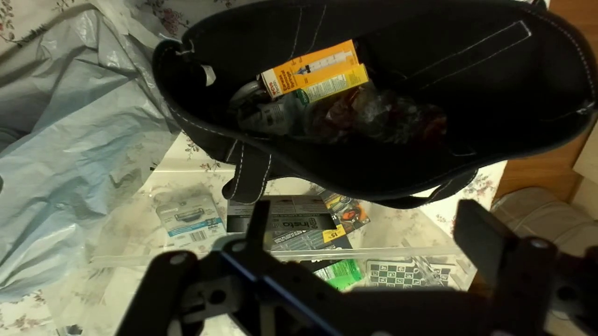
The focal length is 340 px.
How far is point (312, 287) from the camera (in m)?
0.088
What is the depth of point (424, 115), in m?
0.500
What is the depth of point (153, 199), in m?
0.643
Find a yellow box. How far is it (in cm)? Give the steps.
Pixel: (312, 68)
Endpoints: (265, 84), (355, 54)
Apparent span = sqrt((355 - 265)^2 + (84 - 54)^2) = 95 px
True span: about 13.3 cm
Depth = focal length * true span / apparent span = 340 * 13.3 / 95 = 47.6 cm
